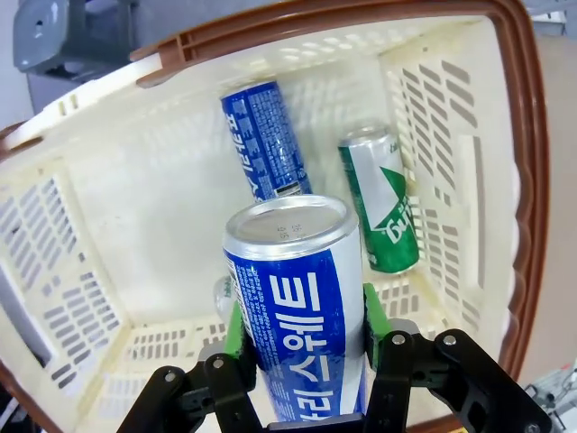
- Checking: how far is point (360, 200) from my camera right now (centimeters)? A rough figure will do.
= 28
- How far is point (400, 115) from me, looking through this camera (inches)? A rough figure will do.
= 11
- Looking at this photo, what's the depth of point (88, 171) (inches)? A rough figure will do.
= 12
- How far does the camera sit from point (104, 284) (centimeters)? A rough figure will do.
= 35
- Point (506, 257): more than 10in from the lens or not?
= no
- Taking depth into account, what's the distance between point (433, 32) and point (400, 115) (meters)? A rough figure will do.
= 0.12
